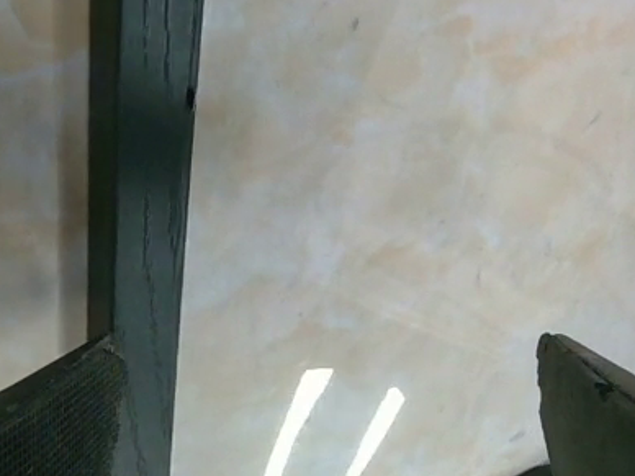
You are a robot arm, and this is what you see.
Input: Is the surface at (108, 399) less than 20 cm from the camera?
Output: yes
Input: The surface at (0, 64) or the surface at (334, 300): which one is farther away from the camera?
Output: the surface at (334, 300)
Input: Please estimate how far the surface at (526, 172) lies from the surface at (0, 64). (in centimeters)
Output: 17.2 cm
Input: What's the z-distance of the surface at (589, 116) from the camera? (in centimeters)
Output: 25.4 cm
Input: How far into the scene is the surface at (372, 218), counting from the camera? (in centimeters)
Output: 21.0 cm
